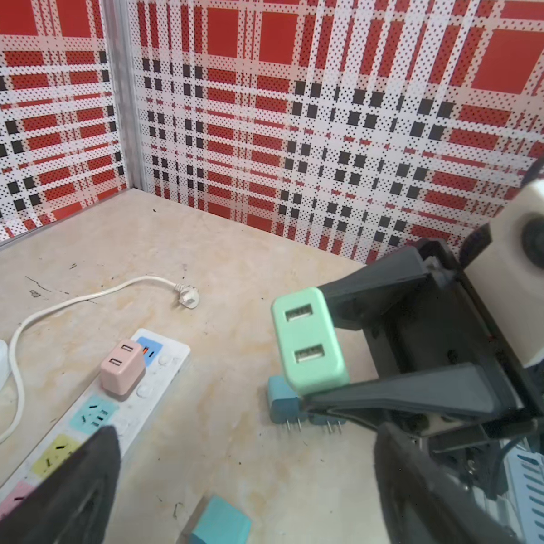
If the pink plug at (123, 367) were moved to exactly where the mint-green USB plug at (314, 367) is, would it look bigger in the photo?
yes

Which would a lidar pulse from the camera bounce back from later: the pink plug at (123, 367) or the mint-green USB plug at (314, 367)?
the pink plug

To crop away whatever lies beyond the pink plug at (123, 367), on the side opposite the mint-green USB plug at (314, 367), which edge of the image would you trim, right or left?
left

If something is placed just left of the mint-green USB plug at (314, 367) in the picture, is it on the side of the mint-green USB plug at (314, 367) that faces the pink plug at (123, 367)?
yes

